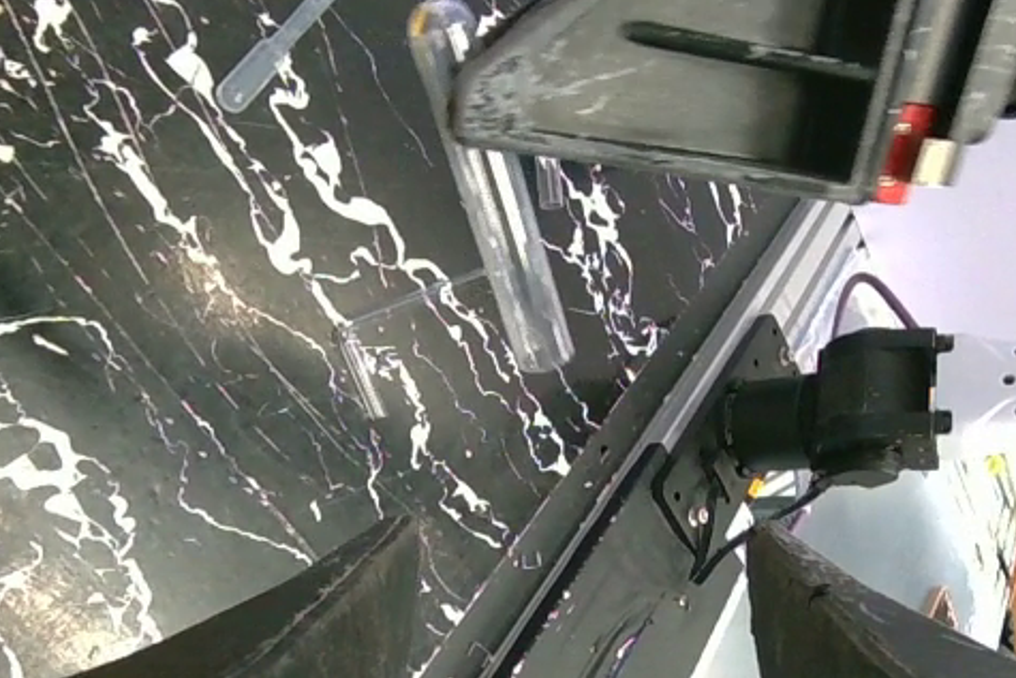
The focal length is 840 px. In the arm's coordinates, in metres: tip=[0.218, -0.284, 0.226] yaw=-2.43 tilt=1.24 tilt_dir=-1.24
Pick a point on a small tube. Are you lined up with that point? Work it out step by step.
Small tube: at (441, 31)
Going straight down, the gripper lands at: (128, 561)
Error right in the picture ≈ -0.031 m, after correcting for the viewing angle (in raw pixels, the point is right of the landing spot)
Error up in the picture ≈ 0.089 m
Picture right, in the arm's axes = (cos(yaw), sin(yaw)) = (cos(-2.43), sin(-2.43)) = (-0.757, -0.653)
Picture up, in the arm's axes = (-sin(yaw), cos(yaw)) = (0.653, -0.757)
Move = error right · picture right + error up · picture up = -0.031 · (-0.757, -0.653) + 0.089 · (0.653, -0.757) = (0.082, -0.047) m
Goal = tip + move = (0.218, -0.284) + (0.082, -0.047) = (0.300, -0.331) m
Length of the move = √(0.082² + (-0.047)²) = 0.095 m
Lined up (within 0.02 m)? 0.095 ≥ 0.02, so no
